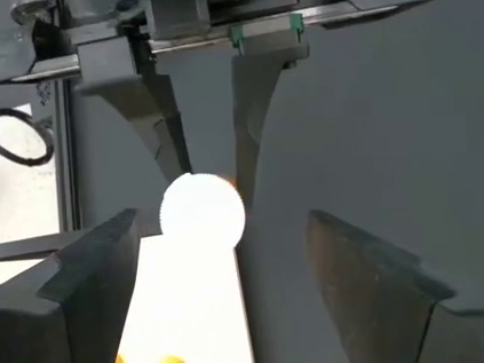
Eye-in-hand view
<question>is the white cap thinner than 2 in across
Answer yes or no.</question>
<answer>Yes.</answer>
<question>Guess how far the white cap is from the lens. (Unit: inches)</question>
<answer>4.4 in.</answer>
